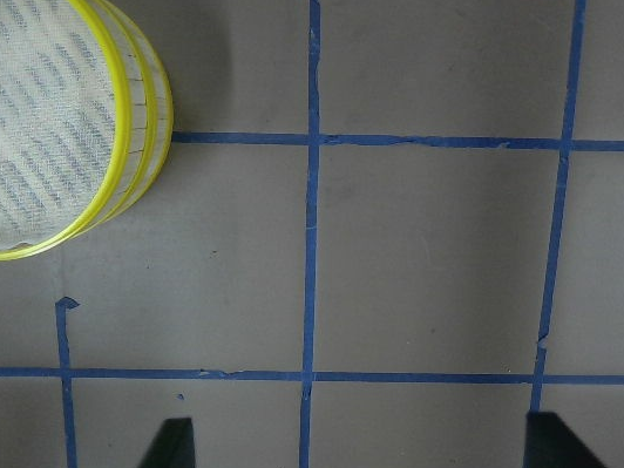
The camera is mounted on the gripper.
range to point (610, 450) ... 22.6 inches
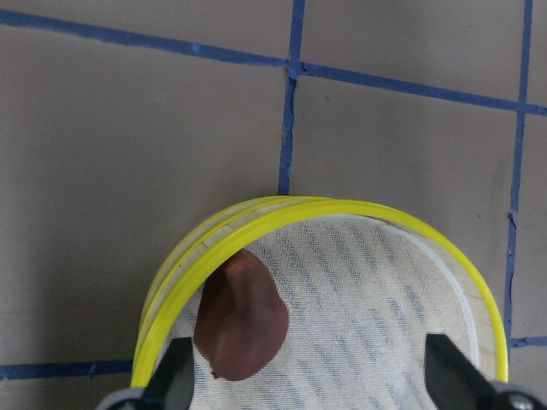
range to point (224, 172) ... 12.2 inches
